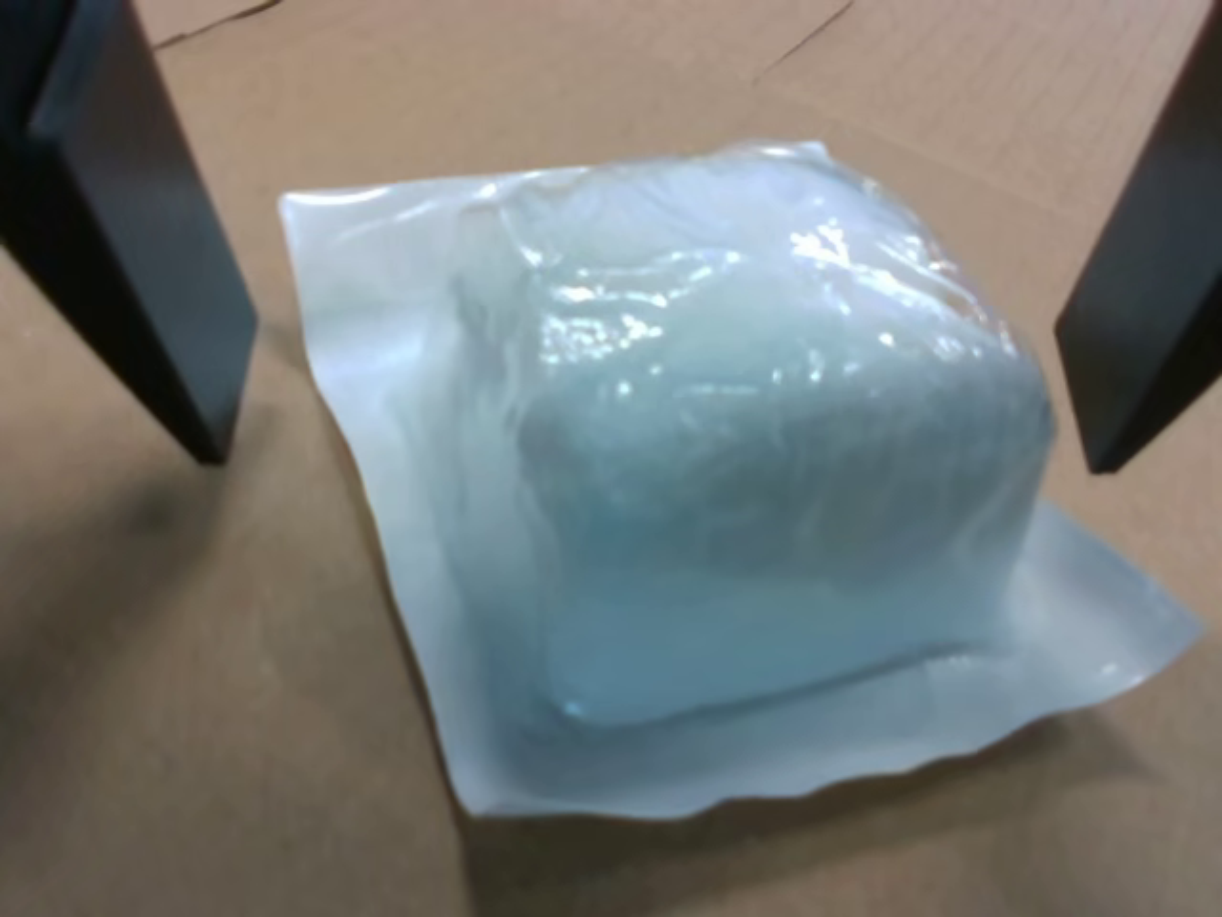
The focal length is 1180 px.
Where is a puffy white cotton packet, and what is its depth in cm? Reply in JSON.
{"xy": [697, 438], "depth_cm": 9.2}
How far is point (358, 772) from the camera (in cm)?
10.1
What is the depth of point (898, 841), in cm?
10.6
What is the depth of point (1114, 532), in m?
0.142
